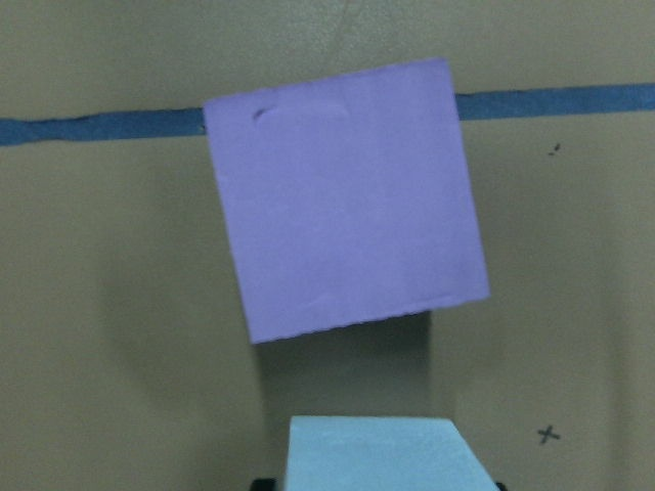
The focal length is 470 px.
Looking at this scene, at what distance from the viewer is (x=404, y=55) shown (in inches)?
6.82

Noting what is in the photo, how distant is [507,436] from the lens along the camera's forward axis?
0.589 feet

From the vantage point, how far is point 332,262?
0.115m

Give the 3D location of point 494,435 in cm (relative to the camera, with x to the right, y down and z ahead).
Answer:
(6.3, 7.3, 18.0)

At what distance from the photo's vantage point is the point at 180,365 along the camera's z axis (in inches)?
6.89

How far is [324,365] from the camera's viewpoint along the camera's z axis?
0.177m

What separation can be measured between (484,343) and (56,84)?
0.183 metres

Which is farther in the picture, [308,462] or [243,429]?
[243,429]

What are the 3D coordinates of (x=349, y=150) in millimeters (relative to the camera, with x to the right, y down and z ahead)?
(5, -23, 114)

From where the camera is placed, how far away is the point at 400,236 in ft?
0.379

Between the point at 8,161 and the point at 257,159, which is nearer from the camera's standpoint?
the point at 257,159

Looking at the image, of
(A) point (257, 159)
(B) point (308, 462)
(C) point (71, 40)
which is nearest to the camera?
(A) point (257, 159)

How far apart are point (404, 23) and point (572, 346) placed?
0.136m

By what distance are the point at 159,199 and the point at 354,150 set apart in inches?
3.53

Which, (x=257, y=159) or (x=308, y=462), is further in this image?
(x=308, y=462)

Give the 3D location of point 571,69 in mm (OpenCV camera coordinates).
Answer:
(90, -65, 175)

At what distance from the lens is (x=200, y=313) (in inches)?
6.87

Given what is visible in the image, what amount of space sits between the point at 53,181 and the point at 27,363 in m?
0.068

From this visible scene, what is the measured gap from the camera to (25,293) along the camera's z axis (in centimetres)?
17.2

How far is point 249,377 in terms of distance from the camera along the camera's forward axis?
0.577ft

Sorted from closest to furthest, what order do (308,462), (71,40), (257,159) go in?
(257,159)
(308,462)
(71,40)

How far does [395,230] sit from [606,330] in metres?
0.115

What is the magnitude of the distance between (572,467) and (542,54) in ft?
0.515
